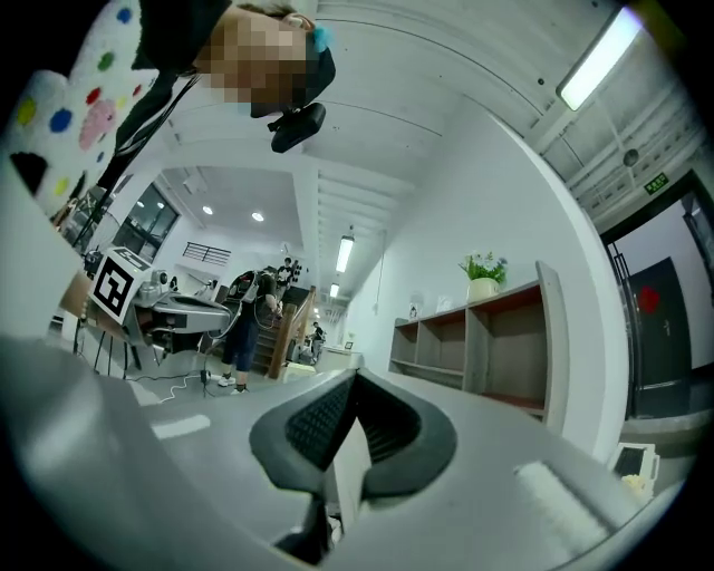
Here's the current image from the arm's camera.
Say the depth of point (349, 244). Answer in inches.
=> Approximately 100.9 inches.
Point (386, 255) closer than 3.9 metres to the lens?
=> yes
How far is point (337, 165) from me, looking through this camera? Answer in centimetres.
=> 156.9 centimetres from the camera.
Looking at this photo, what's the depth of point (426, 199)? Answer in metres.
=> Looks like 1.366 metres.
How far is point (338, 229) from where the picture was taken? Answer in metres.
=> It's roughly 2.888 metres from the lens.
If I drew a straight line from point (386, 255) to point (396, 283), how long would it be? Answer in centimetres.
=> 73.8 centimetres or so.
